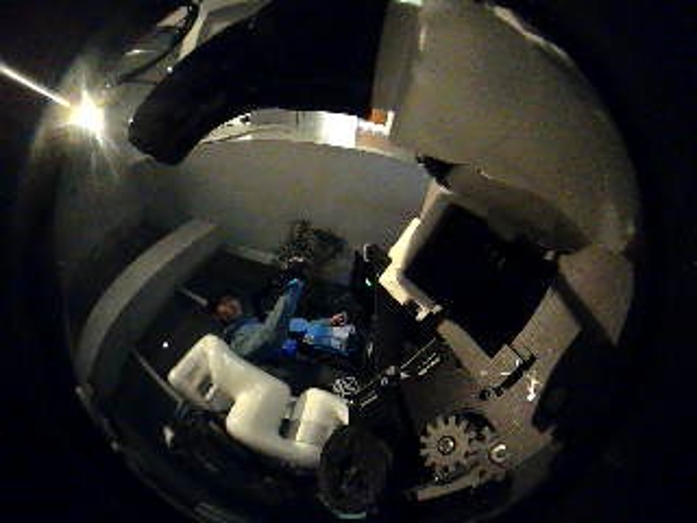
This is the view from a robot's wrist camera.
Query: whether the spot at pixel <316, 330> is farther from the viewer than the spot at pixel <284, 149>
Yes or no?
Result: no
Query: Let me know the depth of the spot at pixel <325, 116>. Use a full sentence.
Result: The distance from the camera to the spot at pixel <325, 116> is 3.28 meters.
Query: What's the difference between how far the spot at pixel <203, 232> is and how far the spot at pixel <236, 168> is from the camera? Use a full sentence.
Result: The offset in depth of the spot at pixel <203, 232> relative to the spot at pixel <236, 168> is 0.38 meters.
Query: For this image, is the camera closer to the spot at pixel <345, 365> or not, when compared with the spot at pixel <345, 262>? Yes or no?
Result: yes
